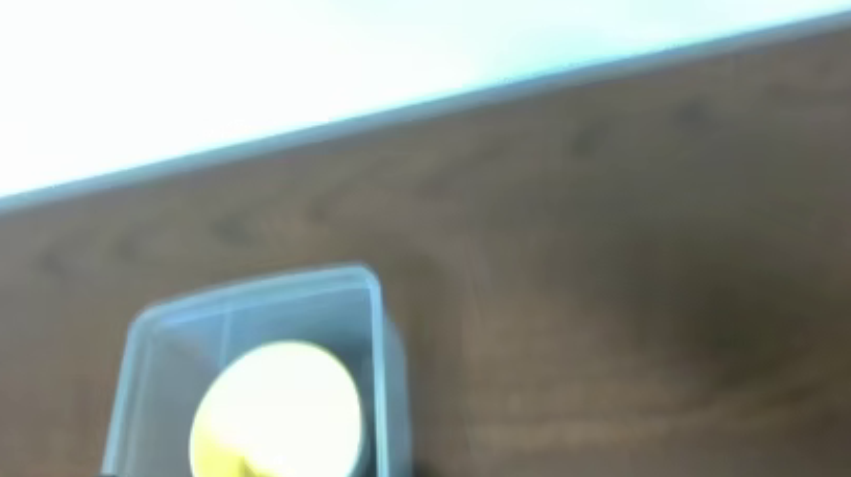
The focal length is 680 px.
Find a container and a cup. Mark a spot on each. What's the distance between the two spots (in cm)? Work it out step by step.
Container: at (310, 306), depth ≈ 47.0 cm
Cup: at (279, 421), depth ≈ 47.4 cm
Offset in the image plane ≈ 8.4 cm
Depth offset = 47.4 − 47.0 = 0.4 cm
Total distance = √(offset in the image plane² + depth offset²) = √(8.4² + 0.4²) = 8.4 cm
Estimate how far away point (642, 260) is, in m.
0.54
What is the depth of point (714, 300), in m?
0.50
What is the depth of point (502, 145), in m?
0.64
